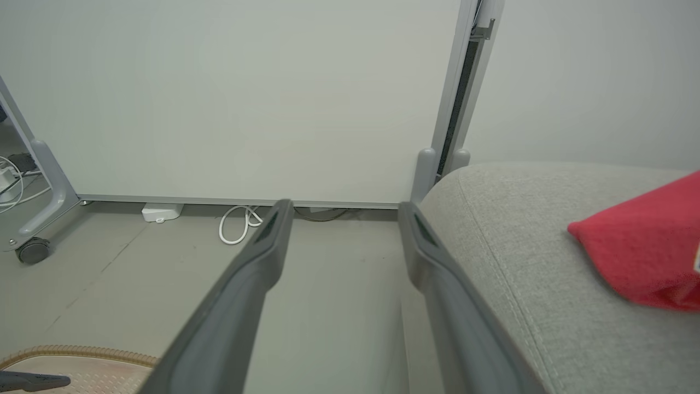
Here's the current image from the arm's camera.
How much more distant than the surface at column 280, row 355 is the surface at column 283, row 126?
Around 126 mm
What distance is the surface at column 241, row 108 from the camera at?
Around 575 mm
Along the viewing direction, how far away is the surface at column 246, row 70?
Around 530 mm
please estimate depth for the surface at column 62, row 117
Around 588 mm
Report the depth value at the surface at column 292, row 131.
Around 603 mm
Depth estimate for the surface at column 332, row 47, please.
Around 506 mm
What is the true 3D distance from the surface at column 241, row 108 to the surface at column 62, row 117?
Around 435 mm
For the log: distance between the surface at column 280, row 355 and the surface at column 292, row 131?
Around 450 mm
